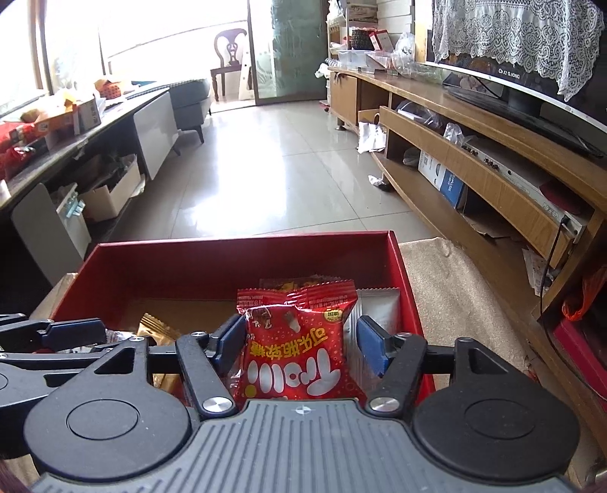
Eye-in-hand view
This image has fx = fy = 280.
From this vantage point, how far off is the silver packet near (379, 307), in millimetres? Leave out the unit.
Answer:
170
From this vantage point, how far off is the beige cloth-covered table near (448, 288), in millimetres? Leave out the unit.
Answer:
250
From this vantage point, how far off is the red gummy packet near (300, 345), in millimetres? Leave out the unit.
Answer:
149
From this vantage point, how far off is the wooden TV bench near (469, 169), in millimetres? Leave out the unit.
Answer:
451
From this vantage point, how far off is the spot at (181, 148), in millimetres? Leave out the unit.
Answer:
1480
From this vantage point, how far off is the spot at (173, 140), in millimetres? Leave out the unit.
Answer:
1238
